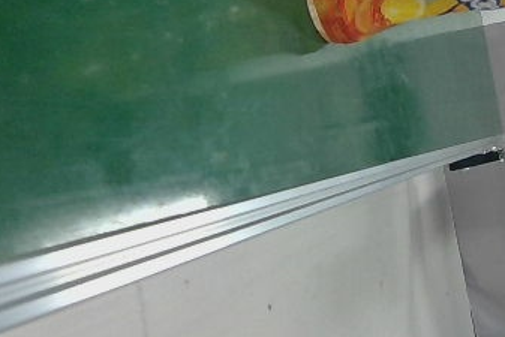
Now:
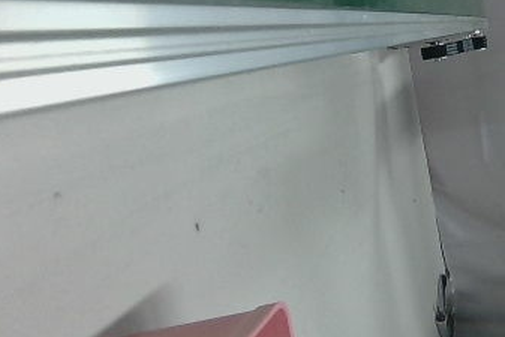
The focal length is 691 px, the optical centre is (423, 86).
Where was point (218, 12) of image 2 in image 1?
[298, 190]
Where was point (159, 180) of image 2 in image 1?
[245, 272]
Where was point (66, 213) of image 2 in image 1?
[191, 293]
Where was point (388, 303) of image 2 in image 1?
out of view
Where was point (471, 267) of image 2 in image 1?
out of view
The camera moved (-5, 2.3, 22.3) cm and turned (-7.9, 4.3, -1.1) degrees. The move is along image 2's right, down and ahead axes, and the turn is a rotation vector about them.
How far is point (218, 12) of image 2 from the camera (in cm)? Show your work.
Same point in image 1: (298, 190)
Lens distortion: small
Corrected for the turn = (298, 190) rotated by (7.9, -4.3, 1.1) degrees = (244, 92)
Shift in y = 92 - 12 = 80 px
Pixels from centre = 92 - 86 = 6 px
Depth = (focal length * move down - pixels from centre * move ahead) / shift = (691 * 2.3 - 6 * 22.3) / 80 = (1589.3 - 133.8) / 80 = 1455.5 / 80 = 18.2 cm
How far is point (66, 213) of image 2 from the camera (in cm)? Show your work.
Same point in image 1: (191, 293)
Lens distortion: small
Corrected for the turn = (191, 293) rotated by (7.9, -4.3, 1.1) degrees = (137, 192)
Shift in x = 137 - 66 = 71 px
Pixels from centre = 137 - 423 = -286 px
Depth = (focal length * move right - pixels from centre * move ahead) / shift = (691 * (-5) - (-286) * 22.3) / 71 = (-3455 - (-6377.8)) / 71 = 2922.8 / 71 = 41.2 cm
